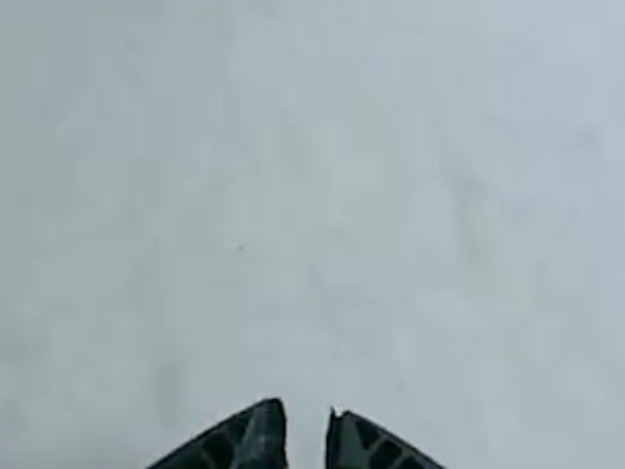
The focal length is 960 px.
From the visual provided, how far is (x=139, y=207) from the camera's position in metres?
0.21

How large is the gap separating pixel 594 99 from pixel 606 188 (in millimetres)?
25

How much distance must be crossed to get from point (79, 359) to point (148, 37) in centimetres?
8.4

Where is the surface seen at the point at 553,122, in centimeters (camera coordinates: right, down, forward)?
(5.5, -2.5, 22.0)

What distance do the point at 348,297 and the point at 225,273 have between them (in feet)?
0.09

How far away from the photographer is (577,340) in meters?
0.19

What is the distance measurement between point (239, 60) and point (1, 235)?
67 mm

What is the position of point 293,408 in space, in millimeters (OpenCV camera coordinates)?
(-4, 33, 181)

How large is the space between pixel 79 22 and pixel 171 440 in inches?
4.27

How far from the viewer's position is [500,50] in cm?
23.1

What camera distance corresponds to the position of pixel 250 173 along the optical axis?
0.21 m

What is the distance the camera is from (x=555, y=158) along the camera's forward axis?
21.5cm

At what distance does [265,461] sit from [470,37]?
5.51 inches

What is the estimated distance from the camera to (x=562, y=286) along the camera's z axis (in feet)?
0.65

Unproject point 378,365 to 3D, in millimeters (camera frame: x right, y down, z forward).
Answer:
(13, 26, 186)

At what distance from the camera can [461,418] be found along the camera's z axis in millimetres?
181

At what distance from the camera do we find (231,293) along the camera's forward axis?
0.639ft

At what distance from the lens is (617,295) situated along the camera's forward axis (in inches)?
7.71
